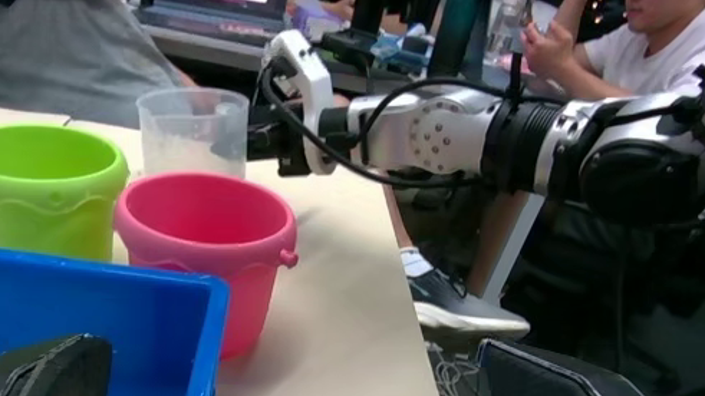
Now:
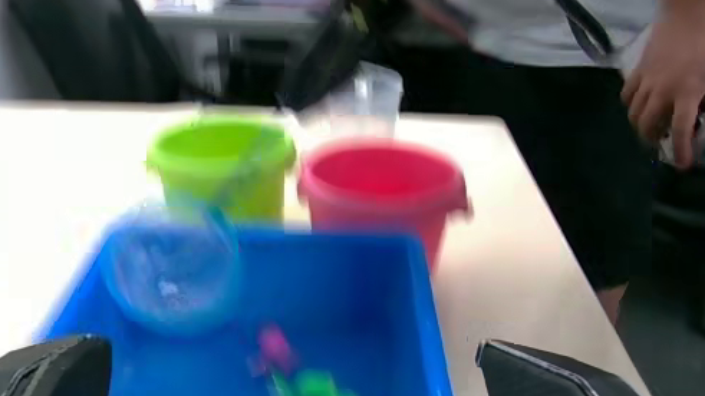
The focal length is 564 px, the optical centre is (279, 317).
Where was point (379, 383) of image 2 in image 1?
out of view
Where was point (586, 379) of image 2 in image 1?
on the gripper
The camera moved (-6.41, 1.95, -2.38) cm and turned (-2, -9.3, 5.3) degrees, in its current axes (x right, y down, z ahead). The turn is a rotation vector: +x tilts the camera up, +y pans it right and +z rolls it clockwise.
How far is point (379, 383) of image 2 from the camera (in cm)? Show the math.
In image 1: out of view, so can't triangulate
Estimated depth ≈ 32.5 cm
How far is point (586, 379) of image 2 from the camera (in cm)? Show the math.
In image 1: it moves with the camera, so can't triangulate
Estimated depth ≈ 7.1 cm
